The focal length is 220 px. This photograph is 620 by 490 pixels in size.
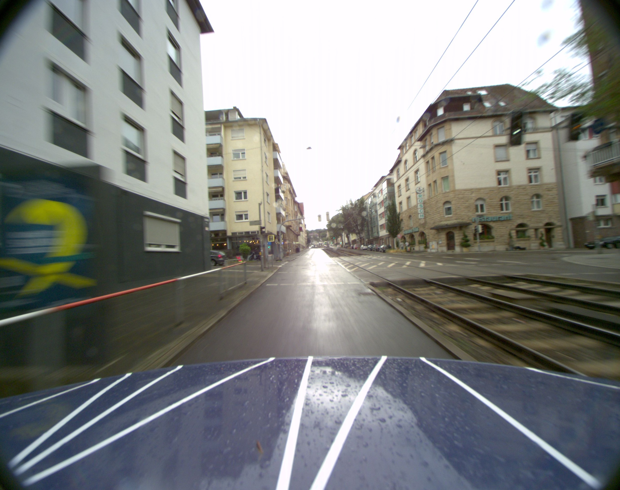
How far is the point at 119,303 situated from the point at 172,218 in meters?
8.33

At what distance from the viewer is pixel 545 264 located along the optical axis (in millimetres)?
9293

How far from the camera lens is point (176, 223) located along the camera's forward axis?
10047 millimetres

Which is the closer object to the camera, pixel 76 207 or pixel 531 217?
pixel 76 207

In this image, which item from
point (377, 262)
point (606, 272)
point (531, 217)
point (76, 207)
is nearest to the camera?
point (76, 207)

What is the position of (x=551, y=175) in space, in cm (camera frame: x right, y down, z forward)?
(2981, -894, 2695)

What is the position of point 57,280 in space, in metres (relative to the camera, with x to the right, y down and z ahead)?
(-3.08, 0.40, 2.64)

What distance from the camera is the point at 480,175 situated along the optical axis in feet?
89.5

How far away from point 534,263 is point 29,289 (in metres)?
15.7

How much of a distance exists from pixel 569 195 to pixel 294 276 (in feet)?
127

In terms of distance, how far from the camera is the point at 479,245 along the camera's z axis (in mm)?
24440

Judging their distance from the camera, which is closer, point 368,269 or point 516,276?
point 516,276

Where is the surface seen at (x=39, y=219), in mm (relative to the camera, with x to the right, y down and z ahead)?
(-3335, -338, 2673)

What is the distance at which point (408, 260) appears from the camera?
14103 millimetres

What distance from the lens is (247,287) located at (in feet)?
28.3

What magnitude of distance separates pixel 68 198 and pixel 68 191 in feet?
0.29

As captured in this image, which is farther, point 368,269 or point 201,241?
point 201,241

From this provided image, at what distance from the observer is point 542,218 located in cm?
2686

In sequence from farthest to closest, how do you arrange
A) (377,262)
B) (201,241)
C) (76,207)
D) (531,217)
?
(531,217) → (377,262) → (201,241) → (76,207)

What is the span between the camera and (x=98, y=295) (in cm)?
275

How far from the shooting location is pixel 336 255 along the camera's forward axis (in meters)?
25.1

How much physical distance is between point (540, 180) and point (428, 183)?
40.5 ft

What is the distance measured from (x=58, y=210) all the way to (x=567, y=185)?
45249 millimetres
